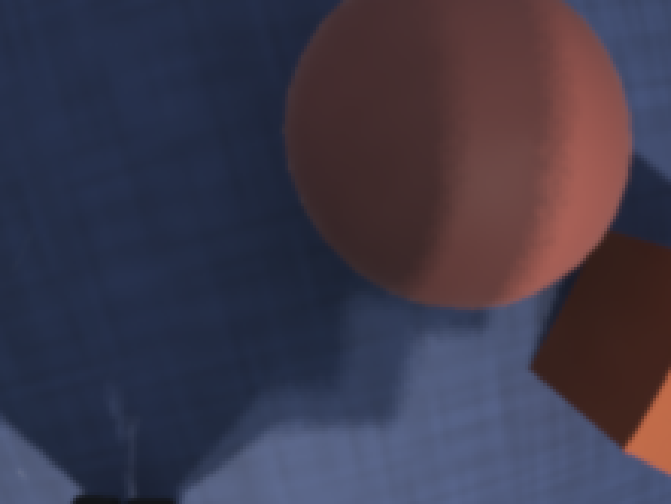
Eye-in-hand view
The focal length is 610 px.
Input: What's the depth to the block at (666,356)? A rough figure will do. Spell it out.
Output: Three inches
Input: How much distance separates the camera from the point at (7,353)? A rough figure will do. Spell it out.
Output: Three inches
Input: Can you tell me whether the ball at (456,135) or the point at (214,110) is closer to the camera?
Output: The ball at (456,135)
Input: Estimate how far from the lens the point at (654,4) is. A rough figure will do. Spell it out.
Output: Four inches
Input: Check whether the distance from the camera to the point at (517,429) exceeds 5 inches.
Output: No
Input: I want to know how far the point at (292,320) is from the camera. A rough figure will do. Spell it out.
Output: Four inches
